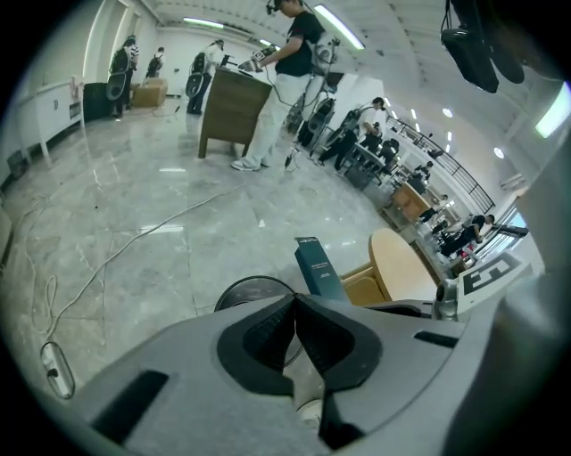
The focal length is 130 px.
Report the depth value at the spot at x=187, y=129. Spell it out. one thousand two hundred sixty-one millimetres
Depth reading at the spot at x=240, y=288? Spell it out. five hundred thirty-eight millimetres
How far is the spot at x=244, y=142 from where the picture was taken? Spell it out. one thousand forty-seven millimetres
